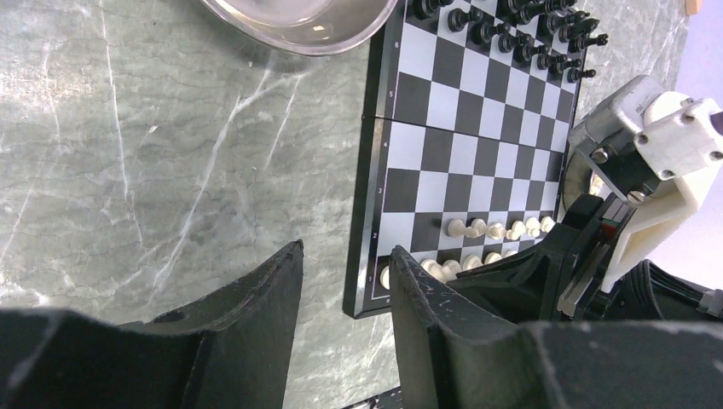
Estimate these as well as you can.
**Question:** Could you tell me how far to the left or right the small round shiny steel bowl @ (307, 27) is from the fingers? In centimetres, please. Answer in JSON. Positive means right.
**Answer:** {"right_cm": -2.5}

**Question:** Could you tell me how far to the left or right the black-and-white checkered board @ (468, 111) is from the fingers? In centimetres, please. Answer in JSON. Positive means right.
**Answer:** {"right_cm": 9.1}

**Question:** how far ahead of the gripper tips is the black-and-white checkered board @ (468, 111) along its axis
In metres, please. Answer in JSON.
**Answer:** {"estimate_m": 0.165}

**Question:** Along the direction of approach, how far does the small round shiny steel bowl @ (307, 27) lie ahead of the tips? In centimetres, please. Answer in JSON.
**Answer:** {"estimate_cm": 12.7}

